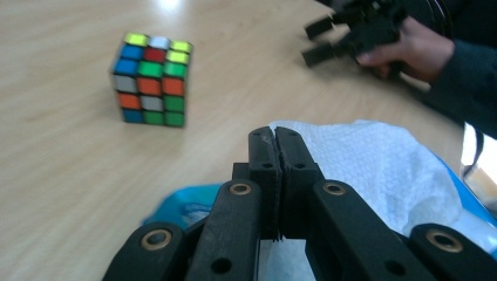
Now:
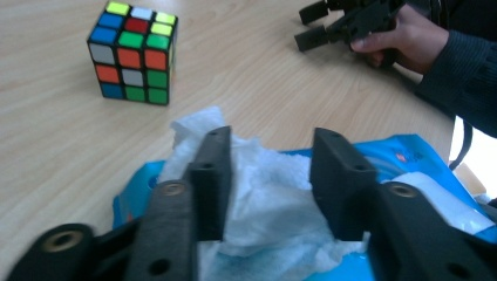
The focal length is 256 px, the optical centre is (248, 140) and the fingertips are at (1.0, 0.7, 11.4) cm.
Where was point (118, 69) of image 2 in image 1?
[139, 96]
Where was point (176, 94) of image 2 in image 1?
[191, 115]
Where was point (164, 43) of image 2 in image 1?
[180, 70]
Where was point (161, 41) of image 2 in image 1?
[177, 68]
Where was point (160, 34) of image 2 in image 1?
[176, 62]
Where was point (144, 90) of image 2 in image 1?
[162, 114]
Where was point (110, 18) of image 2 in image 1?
[131, 49]
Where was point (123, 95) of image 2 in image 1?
[142, 119]
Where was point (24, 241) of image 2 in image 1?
[59, 264]
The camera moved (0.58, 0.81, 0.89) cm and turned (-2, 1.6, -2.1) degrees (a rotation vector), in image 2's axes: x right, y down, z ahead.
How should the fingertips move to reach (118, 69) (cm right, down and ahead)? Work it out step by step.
Match in image 1: (139, 96)
Lens distortion: small, but the parallax is too slight for a reliable depth
Depth by eye ≈ 19.5 cm
Right of the camera = (x − centre x) × depth / focal length = (118 − 248) × 19.5 / 256 = -9.9 cm
Down from the camera = (y − centre y) × depth / focal length = (69 − 140) × 19.5 / 256 = -5.4 cm
Offset = (right, down, depth) − fingertips = (-9.9, -5.4, 19.5) − (1.0, 0.7, 11.4) = (-10.9, -6.1, 8.1) cm
Between the fingers? no
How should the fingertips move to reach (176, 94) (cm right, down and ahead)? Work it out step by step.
Match in image 1: (191, 115)
Lens distortion: small
Without the rotation = (191, 115) rotated by (2, -1.6, 2.1) degrees = (184, 104)
Disparity in y = 104 − 94 = 10 px
Pixels from centre = 104 − 140 = -36 px
Depth = (focal length × move down − pixels from centre × move ahead) / disparity = (256 × 0.81 − (-36) × 0.89) / 10 = (207.36 − (-32.04)) / 10 = 239.4 / 10 = 23.9 cm
Right of the camera = (x − centre x) × depth / focal length = (176 − 248) × 23.9 / 256 = -6.7 cm
Down from the camera = (y − centre y) × depth / focal length = (94 − 140) × 23.9 / 256 = -4.3 cm
Offset = (right, down, depth) − fingertips = (-6.7, -4.3, 23.9) − (1.0, 0.7, 11.4) = (-7.7, -5.0, 12.5) cm
Between the fingers? no
